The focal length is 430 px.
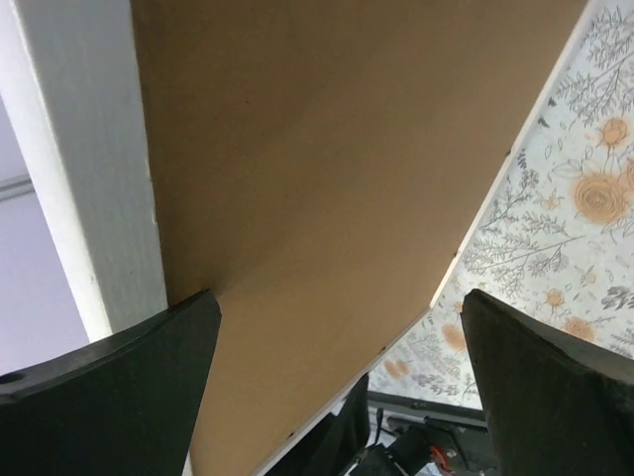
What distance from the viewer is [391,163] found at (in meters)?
0.198

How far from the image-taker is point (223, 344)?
17.3 cm

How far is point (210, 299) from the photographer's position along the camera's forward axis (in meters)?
0.139

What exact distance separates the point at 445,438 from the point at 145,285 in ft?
2.264

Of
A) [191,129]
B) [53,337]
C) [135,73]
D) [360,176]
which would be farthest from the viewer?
[53,337]

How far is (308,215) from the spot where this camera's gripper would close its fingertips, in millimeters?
37

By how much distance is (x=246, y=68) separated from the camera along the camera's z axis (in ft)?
0.364

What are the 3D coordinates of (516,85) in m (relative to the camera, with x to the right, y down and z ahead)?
(0.133, -0.101, 0.278)

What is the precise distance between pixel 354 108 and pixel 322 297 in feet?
0.340

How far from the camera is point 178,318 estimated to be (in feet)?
0.375

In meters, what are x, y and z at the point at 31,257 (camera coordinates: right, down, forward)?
(-0.557, 0.038, 0.862)

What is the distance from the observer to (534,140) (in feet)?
1.203

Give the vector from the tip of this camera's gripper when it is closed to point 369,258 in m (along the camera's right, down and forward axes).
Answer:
(0.022, -0.009, 0.092)

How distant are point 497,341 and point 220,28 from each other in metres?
0.103

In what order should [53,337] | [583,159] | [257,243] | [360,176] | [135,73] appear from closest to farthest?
[135,73] < [257,243] < [360,176] < [583,159] < [53,337]

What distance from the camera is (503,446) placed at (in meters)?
0.107

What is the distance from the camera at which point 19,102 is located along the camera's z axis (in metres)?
0.084

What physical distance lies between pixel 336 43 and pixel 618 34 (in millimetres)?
269

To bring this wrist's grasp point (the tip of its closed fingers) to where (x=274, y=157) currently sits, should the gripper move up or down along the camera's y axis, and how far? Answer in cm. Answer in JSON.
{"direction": "up", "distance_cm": 4.5}

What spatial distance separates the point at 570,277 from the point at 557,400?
36.5 centimetres

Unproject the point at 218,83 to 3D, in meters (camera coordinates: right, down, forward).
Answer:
(-0.024, -0.038, 0.107)

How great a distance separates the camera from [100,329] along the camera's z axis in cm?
12.4

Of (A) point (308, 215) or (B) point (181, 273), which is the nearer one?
(B) point (181, 273)

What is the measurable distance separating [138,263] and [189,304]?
1.9 centimetres

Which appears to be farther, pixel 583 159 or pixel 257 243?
pixel 583 159

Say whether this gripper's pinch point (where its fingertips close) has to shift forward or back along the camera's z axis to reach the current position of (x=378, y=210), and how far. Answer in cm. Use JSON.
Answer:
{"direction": "forward", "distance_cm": 6.7}

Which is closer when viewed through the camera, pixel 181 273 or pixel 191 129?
pixel 191 129
